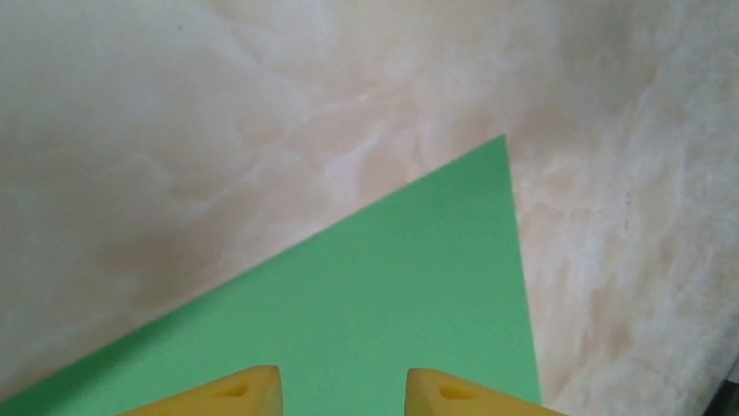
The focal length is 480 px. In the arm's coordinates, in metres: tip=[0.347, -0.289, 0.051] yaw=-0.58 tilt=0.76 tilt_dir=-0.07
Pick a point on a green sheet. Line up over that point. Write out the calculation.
Green sheet: at (412, 284)
Going straight down, the gripper lands at: (253, 339)
Gap right in the image ≈ 0.057 m
Gap up in the image ≈ 0.005 m
Image right, in the arm's axes = (cos(yaw), sin(yaw)) = (cos(-0.58), sin(-0.58)) = (0.836, -0.548)
Image up, in the arm's axes = (-sin(yaw), cos(yaw)) = (0.548, 0.836)
Move = gap right · image right + gap up · image up = 0.057 · (0.836, -0.548) + 0.005 · (0.548, 0.836) = (0.050, -0.027) m
Goal = tip + move = (0.347, -0.289) + (0.050, -0.027) = (0.397, -0.316) m
Length of the move = √(0.050² + (-0.027)²) = 0.057 m
Already lined up (within 0.02 m)? 0.057 ≥ 0.02, so no
